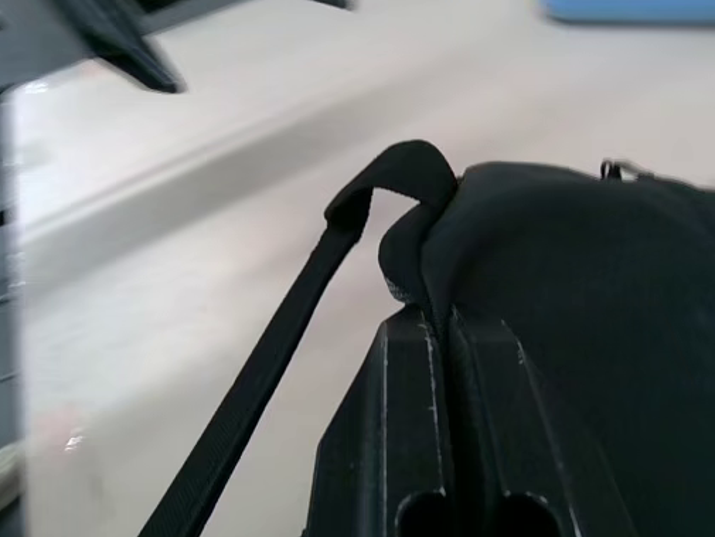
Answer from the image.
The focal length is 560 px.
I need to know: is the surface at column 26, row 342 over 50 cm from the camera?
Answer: no
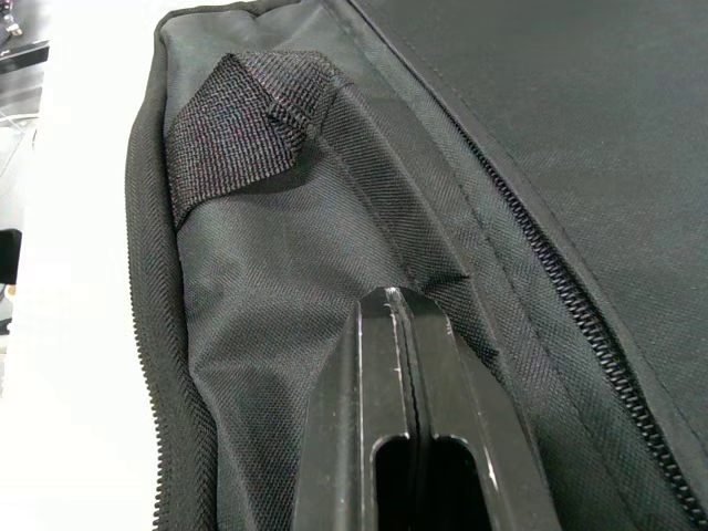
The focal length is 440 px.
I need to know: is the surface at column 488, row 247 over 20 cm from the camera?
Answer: no
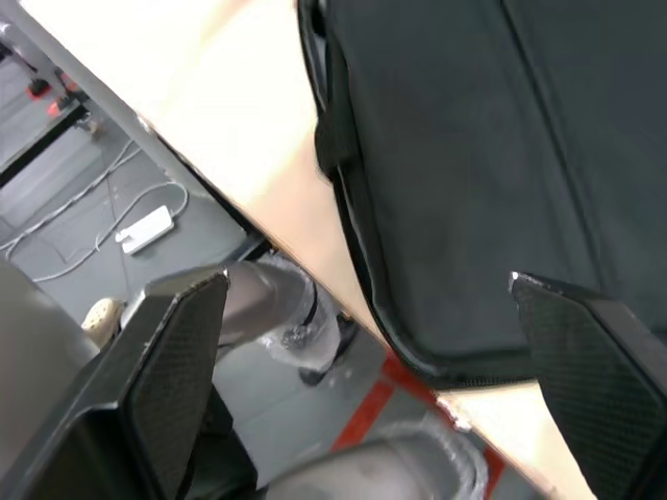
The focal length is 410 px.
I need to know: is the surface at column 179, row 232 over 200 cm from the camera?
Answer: no
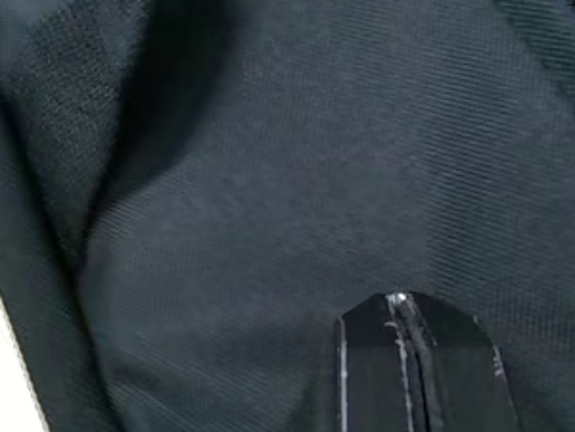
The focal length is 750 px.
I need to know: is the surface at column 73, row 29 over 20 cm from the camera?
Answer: no
